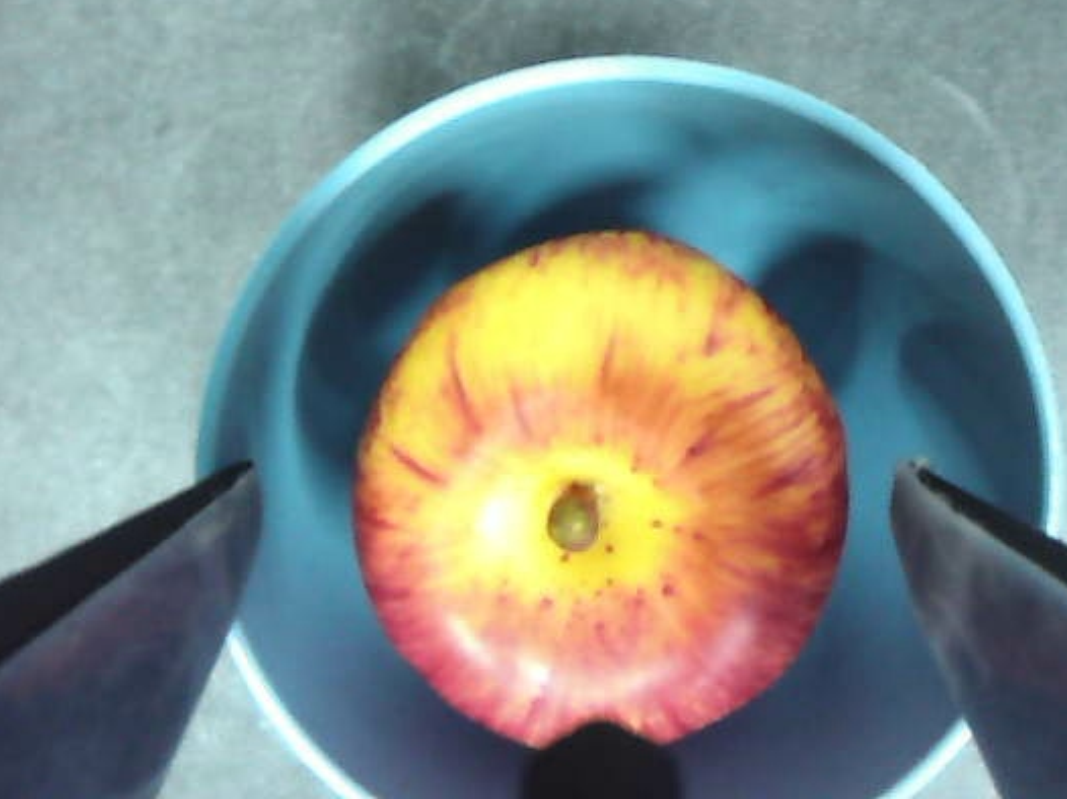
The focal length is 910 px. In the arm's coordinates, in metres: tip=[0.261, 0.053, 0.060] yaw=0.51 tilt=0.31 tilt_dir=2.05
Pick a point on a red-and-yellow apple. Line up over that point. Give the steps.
Red-and-yellow apple: pixel (603, 518)
Where the gripper would land: (587, 485)
Gap right in the image ≈ 0.003 m
Gap up in the image ≈ -0.001 m
Image right, in the arm's axes = (cos(yaw), sin(yaw)) = (cos(0.51), sin(0.51)) = (0.873, 0.488)
Image up, in the arm's axes = (-sin(yaw), cos(yaw)) = (-0.488, 0.873)
Move = gap right × image right + gap up × image up = 0.003 × (0.873, 0.488) + (-0.001) × (-0.488, 0.873) = (0.003, 0.001) m
New position = tip + move = (0.261, 0.053) + (0.003, 0.001) = (0.264, 0.054) m
Length of the move = √(0.003² + 0.001²) = 0.003 m
Already lined up (within 0.02 m)? 0.003 < 0.02, so yes
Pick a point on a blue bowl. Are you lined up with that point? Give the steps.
Blue bowl: pixel (897, 335)
Where the gripper would land: (587, 485)
Gap right in the image ≈ 0.054 m
Gap up in the image ≈ 0.020 m
Image right, in the arm's axes = (cos(yaw), sin(yaw)) = (cos(0.51), sin(0.51)) = (0.873, 0.488)
Image up, in the arm's axes = (-sin(yaw), cos(yaw)) = (-0.488, 0.873)
Move = gap right × image right + gap up × image up = 0.054 × (0.873, 0.488) + 0.020 × (-0.488, 0.873) = (0.037, 0.044) m
New position = tip + move = (0.261, 0.053) + (0.037, 0.044) = (0.298, 0.097) m
Length of the move = √(0.037² + 0.044²) = 0.057 m
Lined up (within 0.02 m)? 0.057 ≥ 0.02, so no
